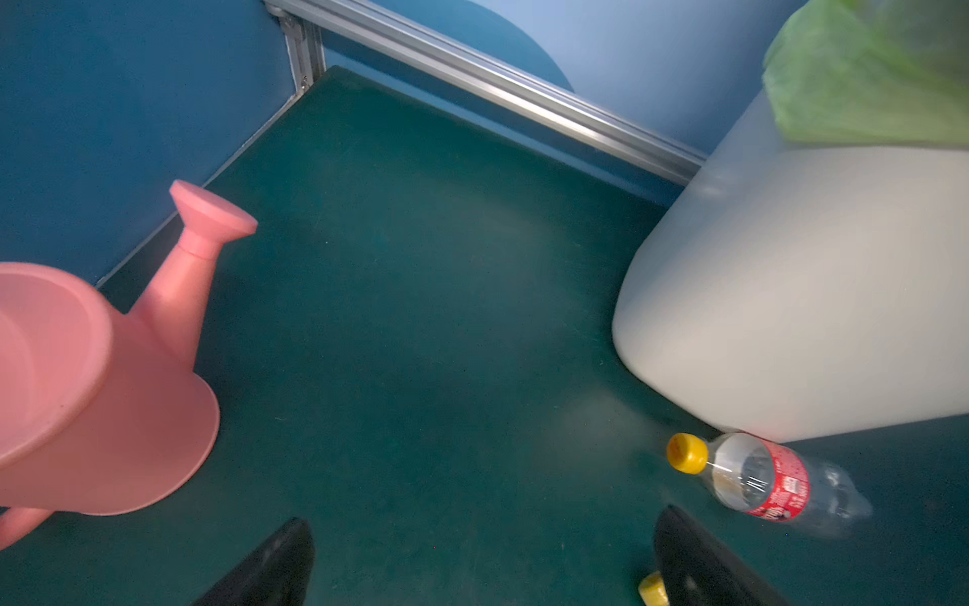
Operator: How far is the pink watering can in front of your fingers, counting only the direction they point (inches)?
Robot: 2.5 inches
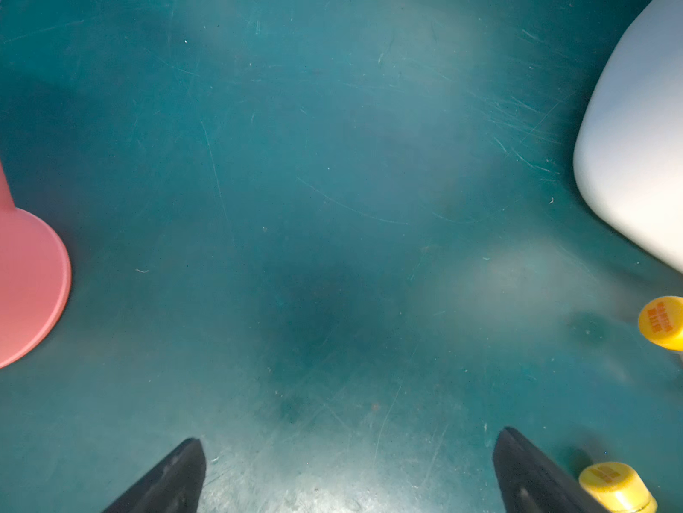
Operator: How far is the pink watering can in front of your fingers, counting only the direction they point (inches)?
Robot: 2.7 inches
